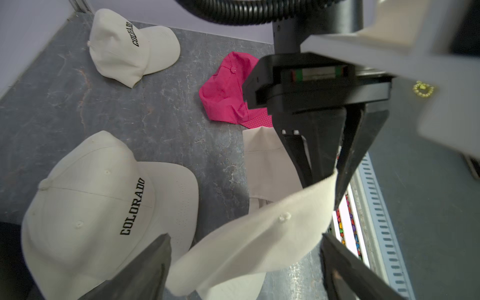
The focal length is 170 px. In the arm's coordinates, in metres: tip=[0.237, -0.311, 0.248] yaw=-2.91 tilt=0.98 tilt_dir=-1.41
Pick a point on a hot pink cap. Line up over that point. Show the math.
Hot pink cap: pixel (220, 94)
Going straight down, the gripper lands at: (229, 246)
Error right in the image ≈ -0.031 m
Error up in the image ≈ 0.305 m
Image right, in the arm's axes = (cos(yaw), sin(yaw)) = (cos(-2.91), sin(-2.91)) = (-0.973, -0.230)
Image up, in the arm's axes = (-sin(yaw), cos(yaw)) = (0.230, -0.973)
Move = error right × image right + error up × image up = -0.031 × (-0.973, -0.230) + 0.305 × (0.230, -0.973) = (0.100, -0.290) m
Goal = tip + move = (0.237, -0.311) + (0.100, -0.290) = (0.337, -0.601) m
Length of the move = √(0.100² + (-0.290)²) = 0.307 m
Lined up before moving (within 0.02 m)? 0.307 ≥ 0.02, so no
